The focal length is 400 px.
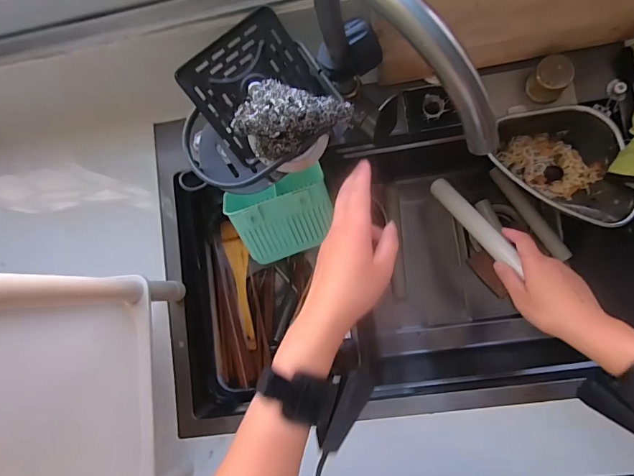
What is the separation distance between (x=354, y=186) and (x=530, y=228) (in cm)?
47.4

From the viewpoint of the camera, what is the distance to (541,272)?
42.3 centimetres

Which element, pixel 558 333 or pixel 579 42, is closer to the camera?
pixel 558 333

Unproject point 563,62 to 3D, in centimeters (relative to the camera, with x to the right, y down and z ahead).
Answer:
(30.8, -21.9, 48.4)

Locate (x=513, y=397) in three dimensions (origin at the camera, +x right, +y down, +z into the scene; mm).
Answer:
(257, 208, 508)

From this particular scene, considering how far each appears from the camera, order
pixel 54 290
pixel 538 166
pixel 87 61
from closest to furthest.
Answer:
pixel 54 290
pixel 538 166
pixel 87 61

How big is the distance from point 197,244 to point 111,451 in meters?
0.322

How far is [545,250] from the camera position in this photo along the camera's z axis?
69.0 cm

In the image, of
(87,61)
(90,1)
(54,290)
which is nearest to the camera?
(54,290)

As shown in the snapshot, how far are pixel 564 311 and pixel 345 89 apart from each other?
34.4 cm

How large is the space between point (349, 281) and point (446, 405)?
0.319 meters

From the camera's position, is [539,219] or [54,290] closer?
[54,290]

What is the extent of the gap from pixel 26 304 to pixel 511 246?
49.6 centimetres

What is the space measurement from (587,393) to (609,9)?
1.428ft

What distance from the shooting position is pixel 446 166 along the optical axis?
74.4 centimetres

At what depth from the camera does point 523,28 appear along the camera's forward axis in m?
0.488

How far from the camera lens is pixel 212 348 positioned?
62.7 cm

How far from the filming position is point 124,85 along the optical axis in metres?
0.720

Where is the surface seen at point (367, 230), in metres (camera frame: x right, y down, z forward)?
(0.045, -0.006, 0.349)

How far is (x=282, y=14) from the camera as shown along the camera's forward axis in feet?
1.380

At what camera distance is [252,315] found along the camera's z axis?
634mm

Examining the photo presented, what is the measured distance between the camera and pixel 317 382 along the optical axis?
12.12 inches

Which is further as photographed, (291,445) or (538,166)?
(538,166)
